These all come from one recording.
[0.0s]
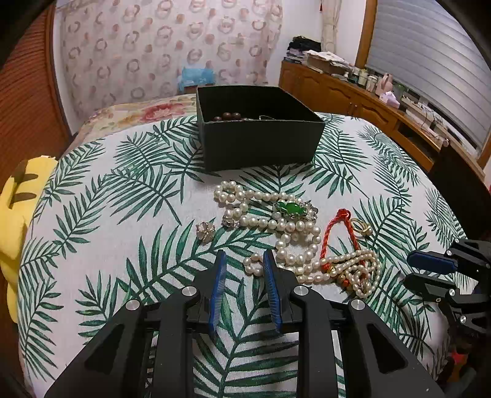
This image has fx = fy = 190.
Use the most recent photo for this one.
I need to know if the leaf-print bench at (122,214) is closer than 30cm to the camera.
Yes

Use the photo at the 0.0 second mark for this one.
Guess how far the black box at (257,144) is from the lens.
17.6cm

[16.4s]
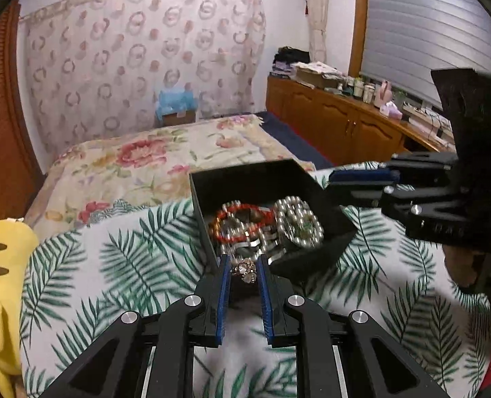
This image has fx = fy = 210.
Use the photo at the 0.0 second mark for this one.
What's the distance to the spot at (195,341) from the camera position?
9.4cm

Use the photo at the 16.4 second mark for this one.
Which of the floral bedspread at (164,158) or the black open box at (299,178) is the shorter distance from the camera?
The black open box

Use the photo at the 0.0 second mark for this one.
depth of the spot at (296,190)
18.5cm

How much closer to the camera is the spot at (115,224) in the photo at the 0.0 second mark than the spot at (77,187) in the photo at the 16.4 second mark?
54.1cm

